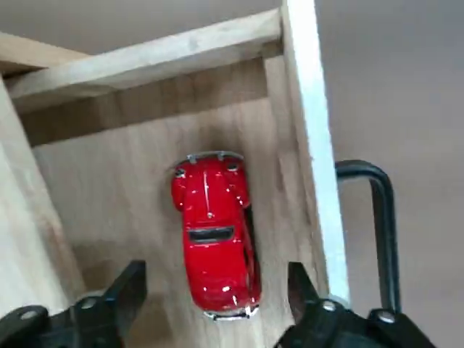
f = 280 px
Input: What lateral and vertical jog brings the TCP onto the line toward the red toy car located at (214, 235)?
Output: Left: 0.002 m / up: 0.019 m.
